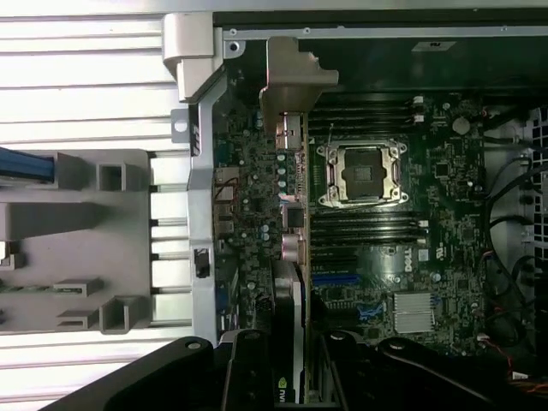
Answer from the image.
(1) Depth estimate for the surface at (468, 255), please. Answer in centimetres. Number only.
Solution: 38.6
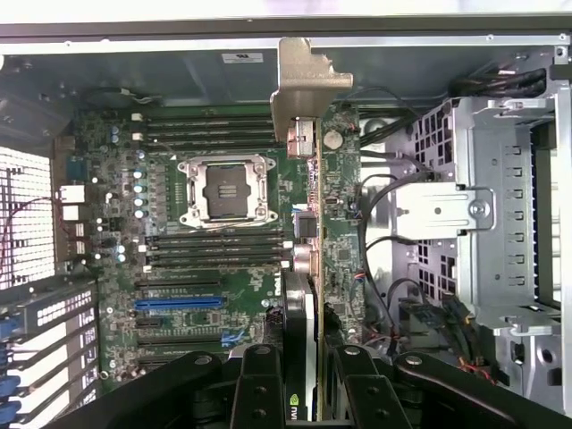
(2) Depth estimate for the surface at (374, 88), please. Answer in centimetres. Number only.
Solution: 33.9
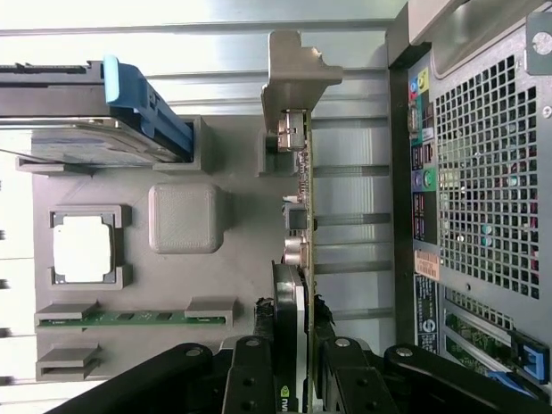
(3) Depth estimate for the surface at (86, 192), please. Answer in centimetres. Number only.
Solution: 27.6
